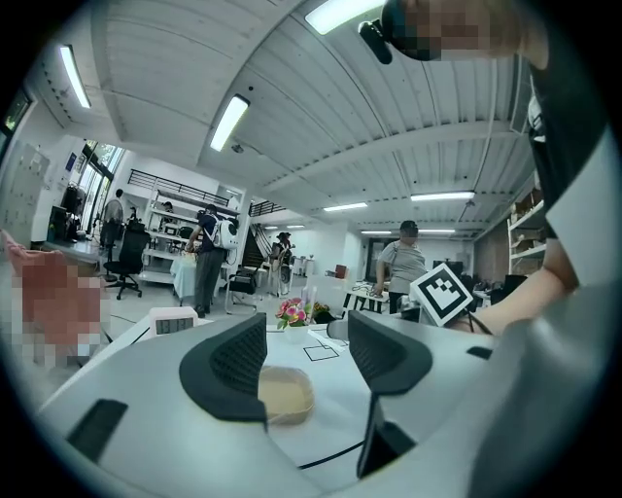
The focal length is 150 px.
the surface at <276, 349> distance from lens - 37.0 centimetres
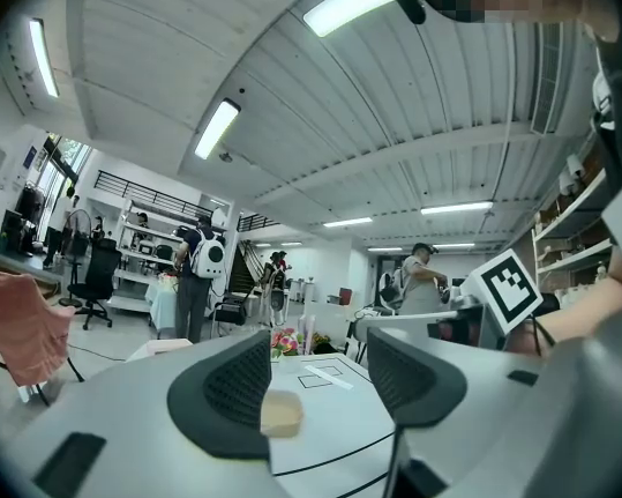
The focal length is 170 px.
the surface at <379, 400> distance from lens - 37.2 centimetres
